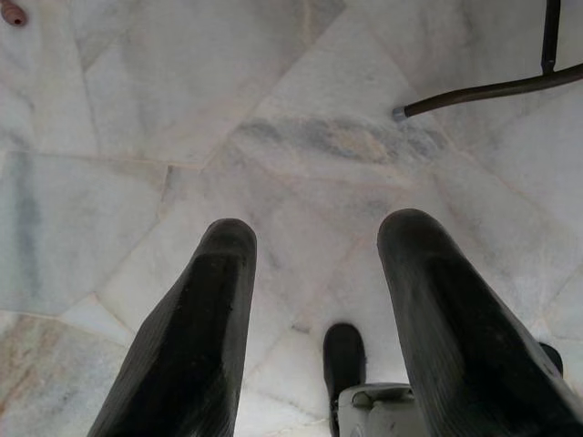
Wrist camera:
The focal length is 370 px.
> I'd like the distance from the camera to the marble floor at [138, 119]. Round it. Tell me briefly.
73 centimeters or so.
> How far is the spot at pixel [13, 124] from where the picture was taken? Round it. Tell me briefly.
I'd say 75 centimeters.
